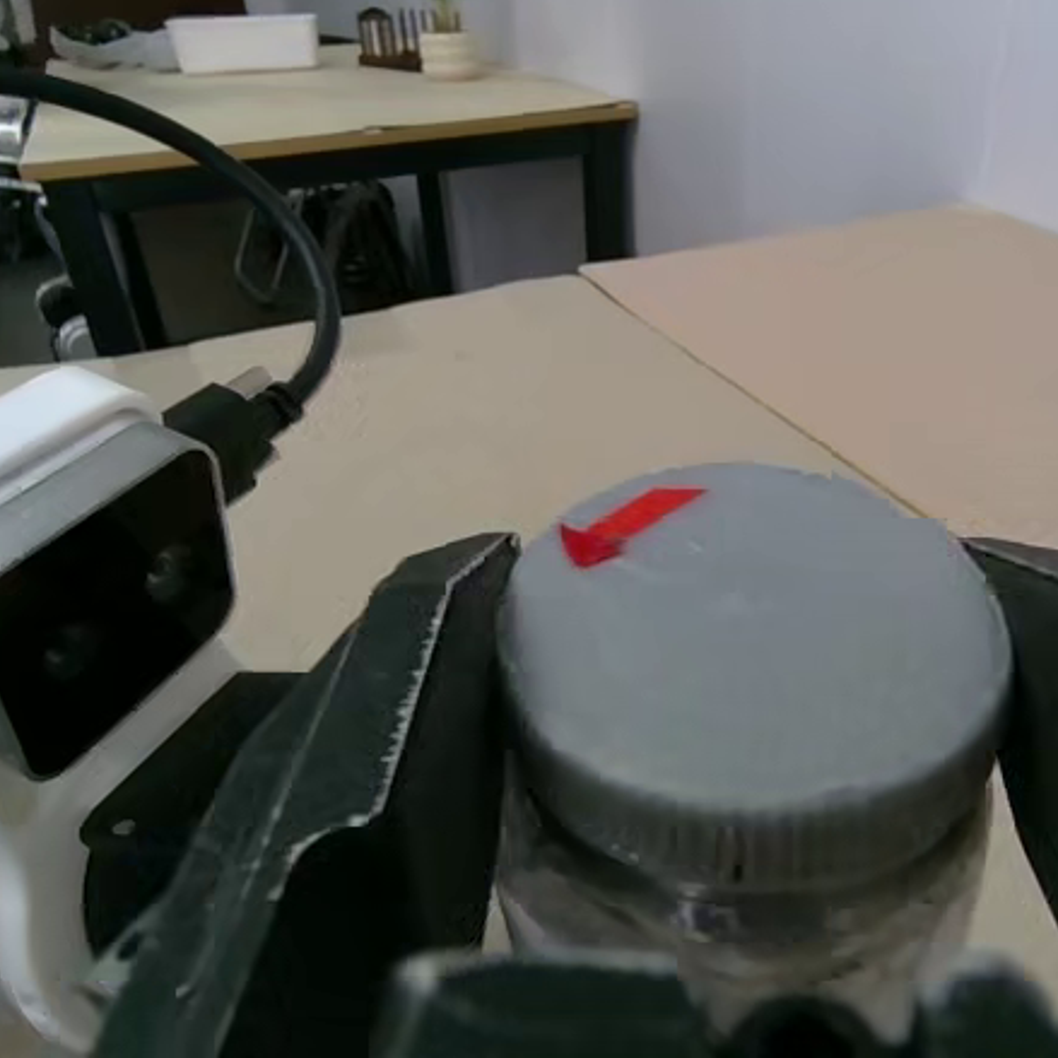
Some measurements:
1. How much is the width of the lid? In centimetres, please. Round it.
about 4 cm
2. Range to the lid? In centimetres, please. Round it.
about 8 cm
